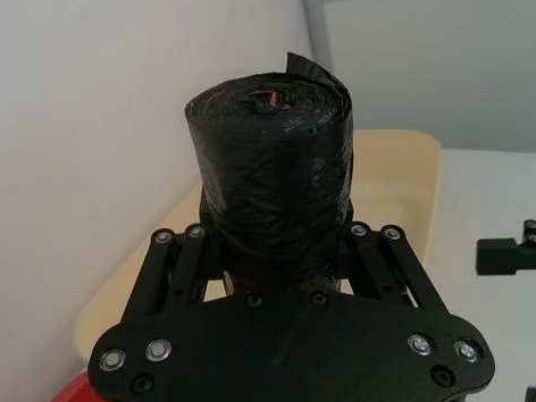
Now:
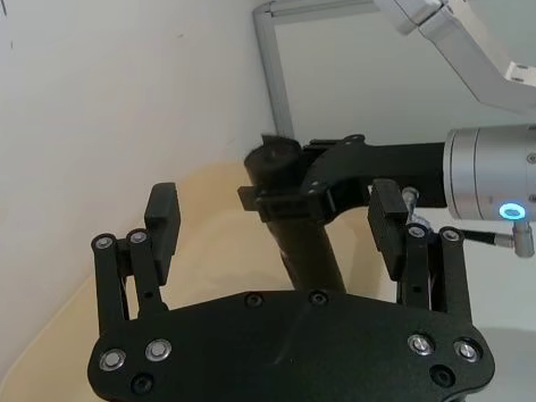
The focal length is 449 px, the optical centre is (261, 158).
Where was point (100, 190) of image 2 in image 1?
[159, 156]
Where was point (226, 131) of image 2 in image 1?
hidden
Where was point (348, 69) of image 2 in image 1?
[396, 46]
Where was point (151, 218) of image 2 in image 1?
moved
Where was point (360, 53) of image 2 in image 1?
[409, 30]
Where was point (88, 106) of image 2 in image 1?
[149, 76]
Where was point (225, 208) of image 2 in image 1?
hidden
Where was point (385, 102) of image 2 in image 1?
[433, 80]
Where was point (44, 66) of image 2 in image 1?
[112, 37]
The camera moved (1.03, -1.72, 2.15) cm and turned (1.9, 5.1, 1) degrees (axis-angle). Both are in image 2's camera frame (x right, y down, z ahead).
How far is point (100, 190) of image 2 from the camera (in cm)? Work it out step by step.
In image 1: (159, 156)
Lens distortion: small
With the camera's turn undone = (159, 156) rotated by (-1.9, -5.1, -1) degrees = (116, 173)
Shift in y = 173 − 190 = -17 px
Pixels from centre = 173 − 158 = 15 px
Depth = (focal length × move down − pixels from centre × move ahead) / shift = (449 × (-1.72) − 15 × 2.15) / (-17) = (-772.28 − 32.25) / (-17) = -804.53 / (-17) = 47.3 cm
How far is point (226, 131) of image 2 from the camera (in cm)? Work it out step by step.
In image 1: hidden, so can't triangulate
Depth ≈ 70.9 cm
